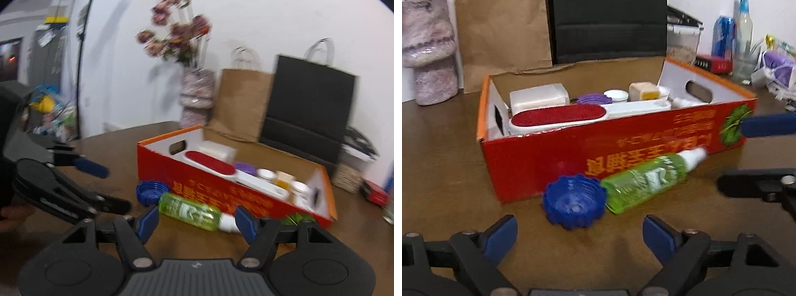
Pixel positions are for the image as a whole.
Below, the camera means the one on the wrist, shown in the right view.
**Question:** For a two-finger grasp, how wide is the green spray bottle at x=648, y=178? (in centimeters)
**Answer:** 3.2 centimeters

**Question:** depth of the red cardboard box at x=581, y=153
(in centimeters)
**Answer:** 23.1 centimeters

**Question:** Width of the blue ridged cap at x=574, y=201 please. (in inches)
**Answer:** 2.1 inches

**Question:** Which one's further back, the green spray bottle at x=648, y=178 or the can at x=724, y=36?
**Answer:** the can

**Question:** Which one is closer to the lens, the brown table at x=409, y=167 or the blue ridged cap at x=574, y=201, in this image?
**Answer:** the blue ridged cap

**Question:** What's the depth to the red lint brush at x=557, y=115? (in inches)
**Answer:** 13.1 inches

